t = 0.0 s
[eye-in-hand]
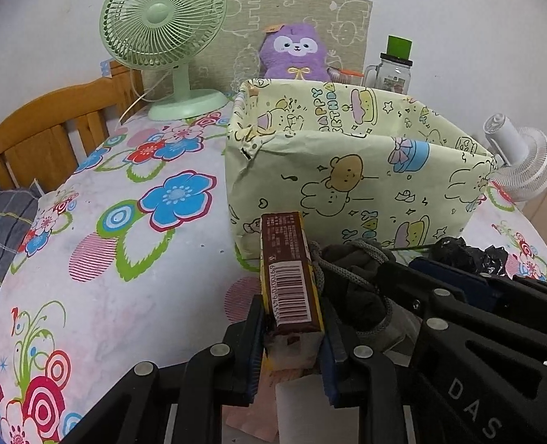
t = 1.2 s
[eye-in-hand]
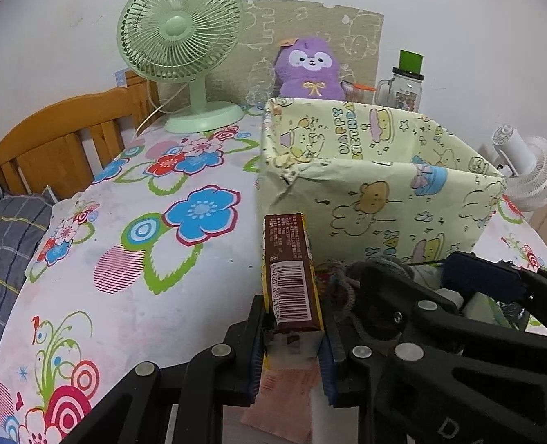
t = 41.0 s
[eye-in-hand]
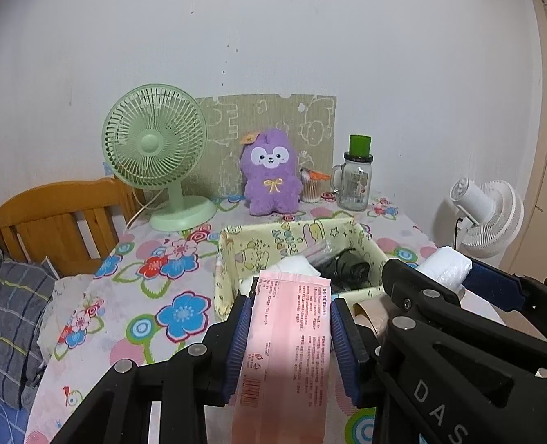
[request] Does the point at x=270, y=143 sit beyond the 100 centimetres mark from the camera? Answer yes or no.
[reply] No.
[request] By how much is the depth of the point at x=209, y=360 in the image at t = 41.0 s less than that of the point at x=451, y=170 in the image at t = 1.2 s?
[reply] 6.3 centimetres.
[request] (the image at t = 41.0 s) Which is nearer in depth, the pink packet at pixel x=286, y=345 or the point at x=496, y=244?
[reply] The pink packet at pixel x=286, y=345.
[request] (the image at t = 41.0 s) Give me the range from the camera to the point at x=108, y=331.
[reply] 28.3 centimetres.
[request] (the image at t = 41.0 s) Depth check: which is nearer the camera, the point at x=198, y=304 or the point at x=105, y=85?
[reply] The point at x=198, y=304.
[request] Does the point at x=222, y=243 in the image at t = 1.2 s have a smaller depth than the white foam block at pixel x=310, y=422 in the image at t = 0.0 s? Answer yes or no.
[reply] No.
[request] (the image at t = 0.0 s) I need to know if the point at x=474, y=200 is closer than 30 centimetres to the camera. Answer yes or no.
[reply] Yes.
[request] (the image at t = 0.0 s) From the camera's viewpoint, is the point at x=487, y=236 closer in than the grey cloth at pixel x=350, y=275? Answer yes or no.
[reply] No.
